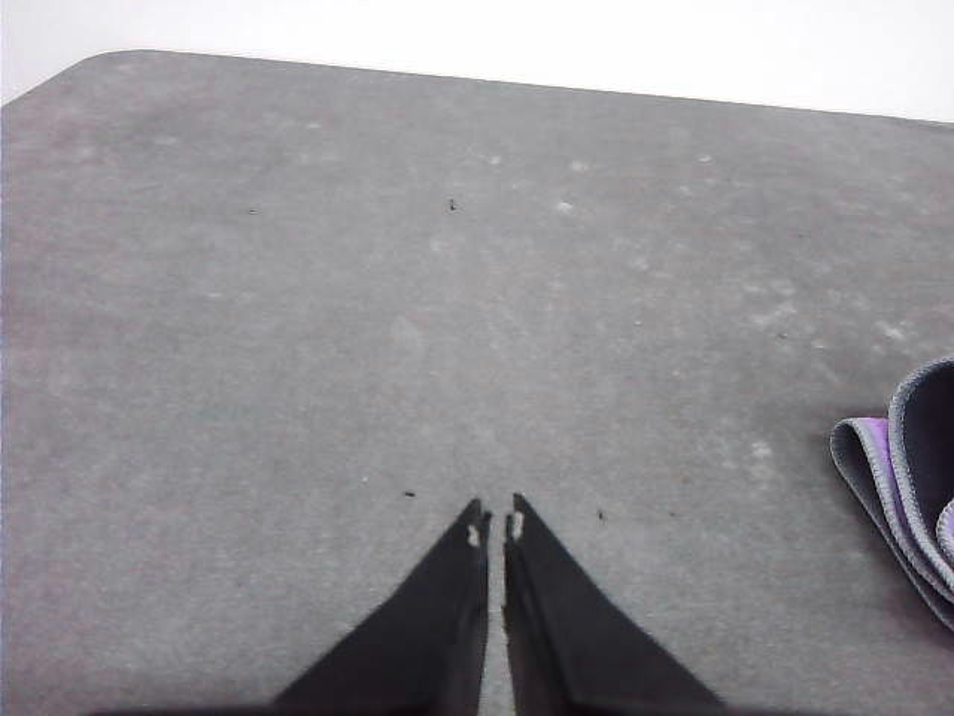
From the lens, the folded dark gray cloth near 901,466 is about 26.4 centimeters away.
